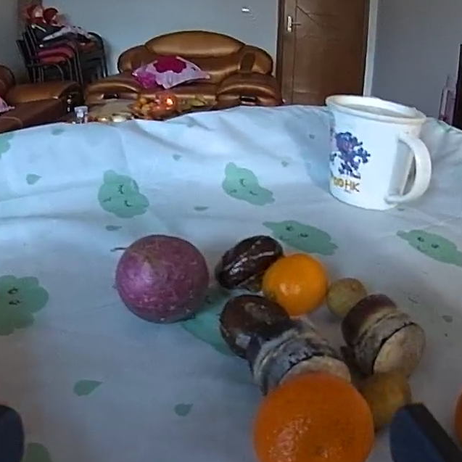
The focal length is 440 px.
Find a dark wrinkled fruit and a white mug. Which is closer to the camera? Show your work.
Dark wrinkled fruit: pixel (244, 265), depth ≈ 26.5 cm
White mug: pixel (376, 146), depth ≈ 36.5 cm
Depths: 26.5 < 36.5
Closer to the camera: dark wrinkled fruit
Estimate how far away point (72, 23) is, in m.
3.761
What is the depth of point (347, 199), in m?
0.410
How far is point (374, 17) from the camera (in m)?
3.487
